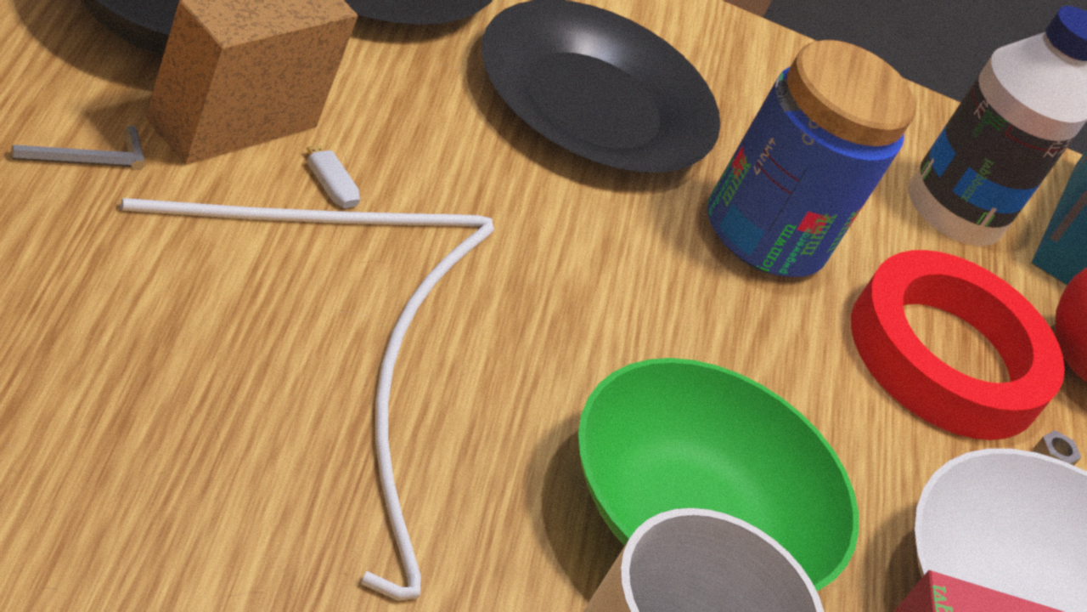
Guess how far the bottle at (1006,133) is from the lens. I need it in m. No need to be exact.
1.03

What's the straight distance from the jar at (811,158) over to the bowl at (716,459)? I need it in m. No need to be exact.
0.16

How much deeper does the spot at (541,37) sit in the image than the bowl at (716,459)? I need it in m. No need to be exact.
0.18

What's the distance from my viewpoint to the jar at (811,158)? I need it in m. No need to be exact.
0.94

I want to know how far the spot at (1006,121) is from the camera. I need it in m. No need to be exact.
1.03

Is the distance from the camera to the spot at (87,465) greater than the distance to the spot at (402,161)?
No

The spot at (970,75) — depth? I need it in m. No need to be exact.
2.69

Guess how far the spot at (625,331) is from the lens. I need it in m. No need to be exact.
0.93

